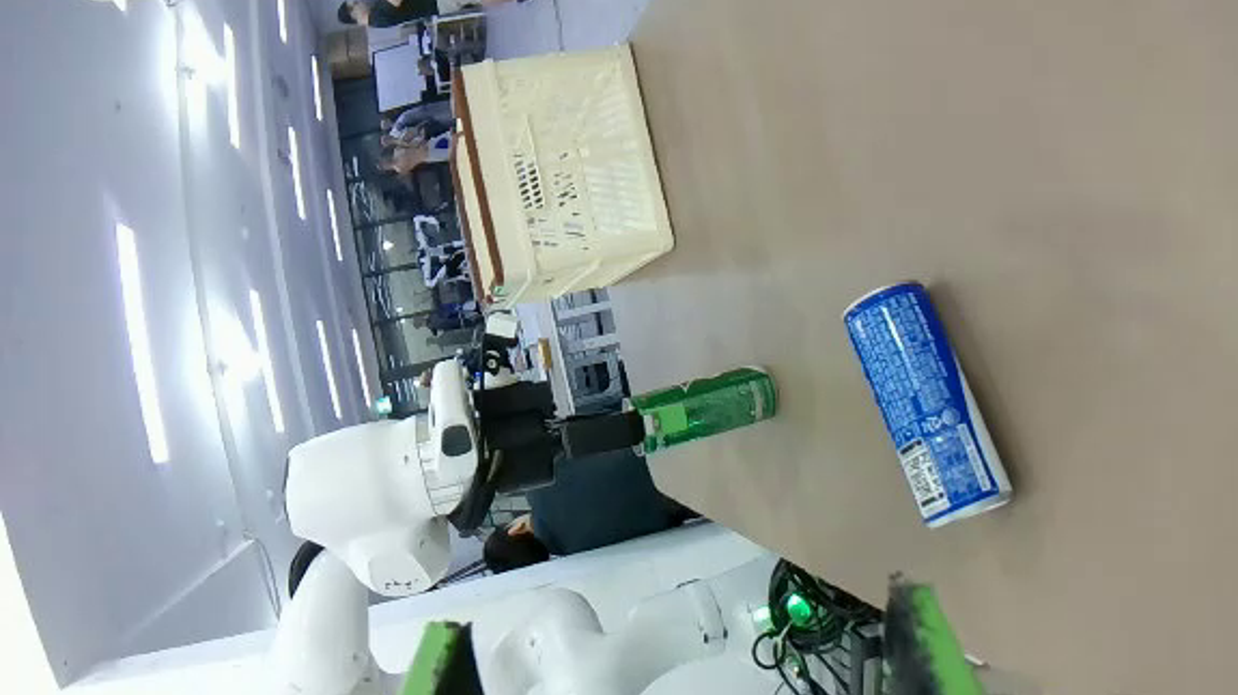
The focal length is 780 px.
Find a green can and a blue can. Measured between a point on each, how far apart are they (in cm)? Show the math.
Green can: pixel (700, 409), depth ~ 66.6 cm
Blue can: pixel (939, 437), depth ~ 39.6 cm
Difference across the image ~ 12.3 cm
Depth difference = 66.6 - 39.6 = 27.0 cm
Total distance = sqrt(difference across the image**2 + depth difference**2) = sqrt(12.3**2 + 27.0**2) = 29.7 cm
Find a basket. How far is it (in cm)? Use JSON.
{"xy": [556, 175], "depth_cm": 81.3}
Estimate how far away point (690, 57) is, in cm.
69.4
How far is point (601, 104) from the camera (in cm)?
82.9
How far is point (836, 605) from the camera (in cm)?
96.4
